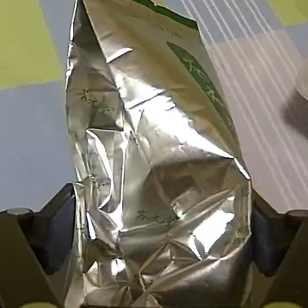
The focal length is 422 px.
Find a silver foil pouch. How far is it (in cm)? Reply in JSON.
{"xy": [152, 128], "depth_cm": 13.9}
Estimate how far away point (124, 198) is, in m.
0.14
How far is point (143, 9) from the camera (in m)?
0.17
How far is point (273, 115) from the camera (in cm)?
23.7
